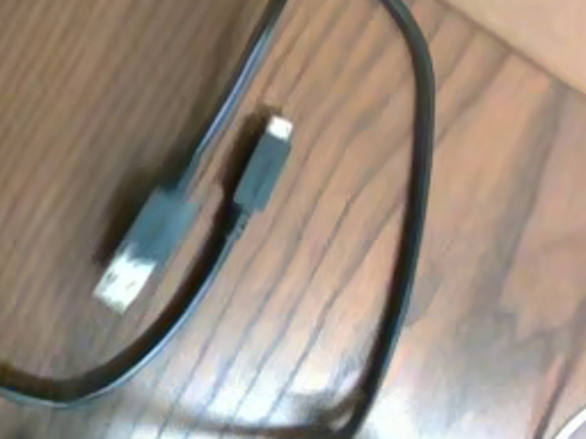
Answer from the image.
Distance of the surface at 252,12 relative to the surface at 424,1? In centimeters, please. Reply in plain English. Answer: The surface at 424,1 and the surface at 252,12 are 5.3 centimetres apart.
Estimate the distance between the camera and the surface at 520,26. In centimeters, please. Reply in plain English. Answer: From the look of it, the surface at 520,26 is 22.4 centimetres from the camera.
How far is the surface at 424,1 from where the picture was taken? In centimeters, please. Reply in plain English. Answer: The estimated depth of the surface at 424,1 from the camera is 22.9 centimetres.
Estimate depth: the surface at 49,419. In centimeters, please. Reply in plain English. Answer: The estimated depth of the surface at 49,419 from the camera is 20.3 centimetres.
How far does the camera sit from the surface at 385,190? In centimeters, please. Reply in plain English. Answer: From the look of it, the surface at 385,190 is 23.1 centimetres from the camera.
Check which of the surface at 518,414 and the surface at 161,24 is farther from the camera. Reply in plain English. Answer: Of the two, the surface at 518,414 and the surface at 161,24, the farther is the surface at 518,414.
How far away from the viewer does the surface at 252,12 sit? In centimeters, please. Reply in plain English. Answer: The surface at 252,12 appears at a camera distance of 21.1 centimetres.
